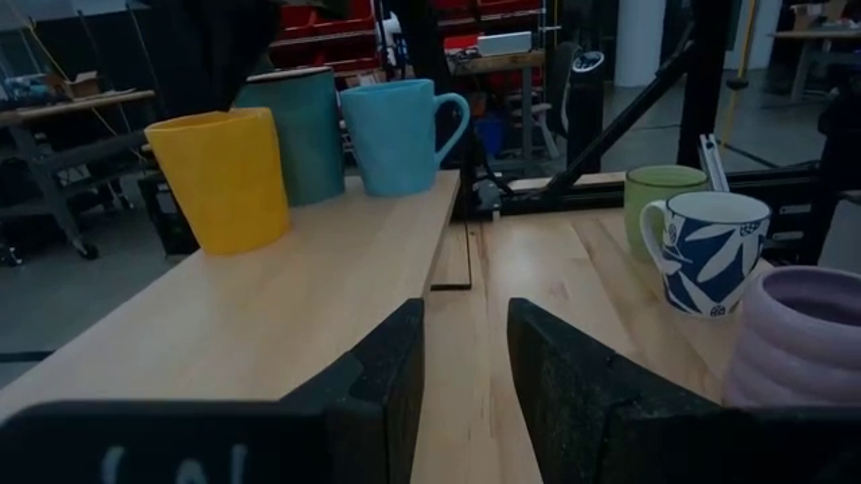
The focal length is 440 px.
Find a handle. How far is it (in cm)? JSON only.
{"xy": [655, 206], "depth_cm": 44.8}
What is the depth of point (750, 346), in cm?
28.8
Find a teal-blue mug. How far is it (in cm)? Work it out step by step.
Pixel: (297, 94)
Edges: (282, 71), (299, 204)
Size in the image = √((299 − 282)² + (204 − 71)²) = 134 px
True size ≈ 11.9 cm
Depth = focal length × true size / size in the image = 440 × 11.9 / 134 = 39.1 cm
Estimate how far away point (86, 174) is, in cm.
336.1
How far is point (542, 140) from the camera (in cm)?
315.4
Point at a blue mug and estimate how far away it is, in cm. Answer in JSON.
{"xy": [716, 221], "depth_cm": 38.0}
